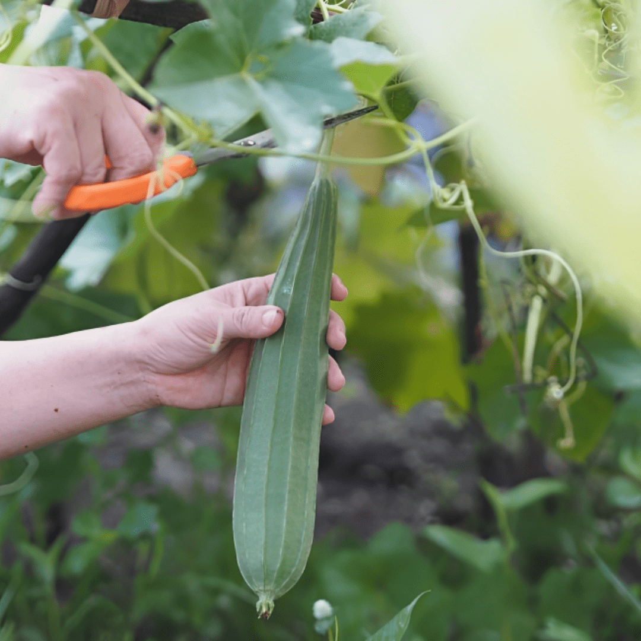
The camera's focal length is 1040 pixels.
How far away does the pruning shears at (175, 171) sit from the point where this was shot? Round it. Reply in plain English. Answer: The distance between the lens and the pruning shears at (175, 171) is 66 centimetres.
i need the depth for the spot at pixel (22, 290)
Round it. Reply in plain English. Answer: From the lens, the spot at pixel (22, 290) is about 94 centimetres away.
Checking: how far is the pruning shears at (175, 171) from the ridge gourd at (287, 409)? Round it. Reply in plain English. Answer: A string stretched from the pruning shears at (175, 171) to the ridge gourd at (287, 409) would measure 17 centimetres.
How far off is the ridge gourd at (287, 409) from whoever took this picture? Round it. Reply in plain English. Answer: The distance from the camera to the ridge gourd at (287, 409) is 66 centimetres.
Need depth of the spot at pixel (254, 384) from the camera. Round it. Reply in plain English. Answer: The camera sees the spot at pixel (254, 384) at a depth of 67 centimetres.
